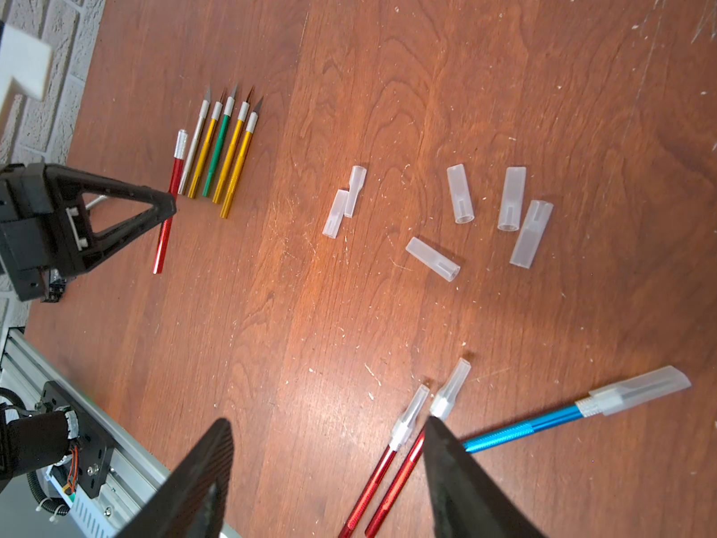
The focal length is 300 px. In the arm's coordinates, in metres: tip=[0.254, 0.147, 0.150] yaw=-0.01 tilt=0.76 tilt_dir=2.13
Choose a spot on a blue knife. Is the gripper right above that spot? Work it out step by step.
Blue knife: at (528, 431)
Spot straight below the gripper: (421, 367)
Gap right in the image ≈ 0.064 m
Gap up in the image ≈ -0.029 m
Image right, in the arm's axes = (cos(yaw), sin(yaw)) = (cos(-0.01), sin(-0.01)) = (1.000, -0.010)
Image up, in the arm's axes = (-sin(yaw), cos(yaw)) = (0.010, 1.000)
Move = gap right * image right + gap up * image up = 0.064 * (1.000, -0.010) + (-0.029) * (0.010, 1.000) = (0.064, -0.030) m
Target = tip + move = (0.254, 0.147) + (0.064, -0.030) = (0.318, 0.117) m
Distance to move = sqrt(0.064^2 + (-0.030)^2) = 0.071 m
Lined up (within 0.02 m)? 0.071 >= 0.02, so no
